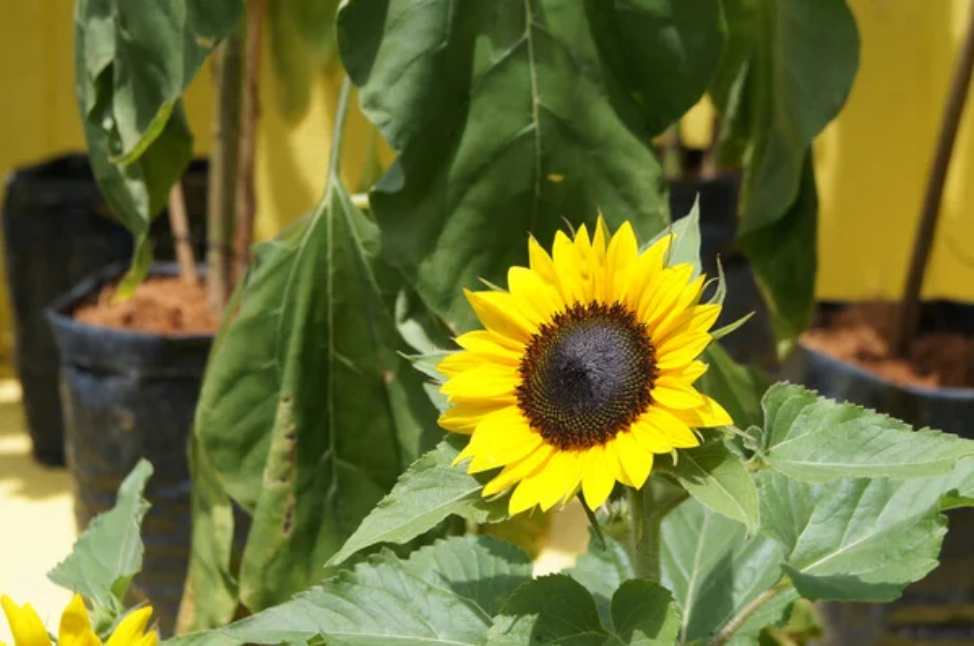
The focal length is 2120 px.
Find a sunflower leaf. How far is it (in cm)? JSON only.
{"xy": [854, 533], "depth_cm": 99.9}
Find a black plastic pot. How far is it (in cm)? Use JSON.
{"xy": [132, 427], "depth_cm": 161.7}
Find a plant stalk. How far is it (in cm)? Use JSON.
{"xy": [223, 171], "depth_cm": 166.2}
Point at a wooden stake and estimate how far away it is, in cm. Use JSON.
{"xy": [182, 234], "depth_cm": 180.1}
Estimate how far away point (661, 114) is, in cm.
112.8
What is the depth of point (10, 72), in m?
2.42
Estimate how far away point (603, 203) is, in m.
1.11
